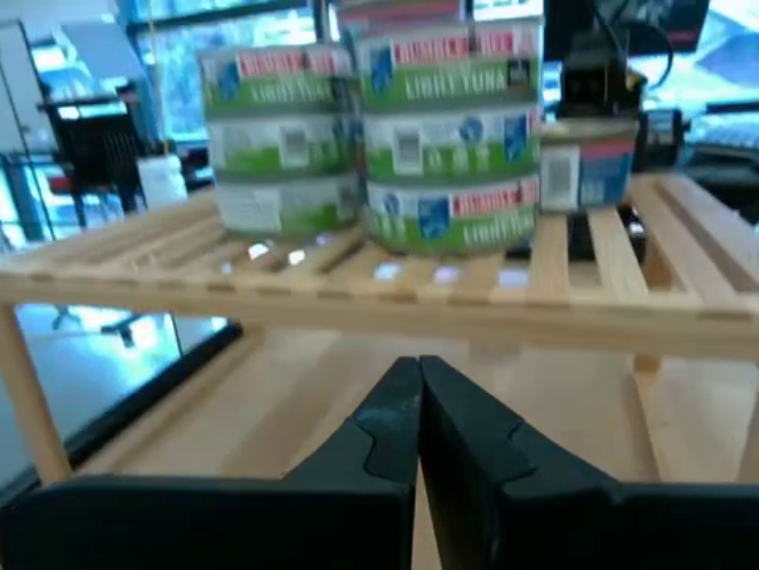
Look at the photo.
Query: For my lab report, what is the width of the green-labelled tuna tin at (467, 219) (inches)? Return JSON.
Result: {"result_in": 1.2}
Query: In the real world, how long is the green-labelled tuna tin at (467, 219) (inches)? Return JSON.
Result: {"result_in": 3.2}
Query: Quick check: how far is the green-labelled tuna tin at (467, 219) from the can at (585, 143) (inches)? Return JSON.
Result: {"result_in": 4.0}
Query: Of the can at (585, 143) and the green-labelled tuna tin at (467, 219), which has the smaller depth? Return JSON.
Result: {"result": "green-labelled tuna tin"}
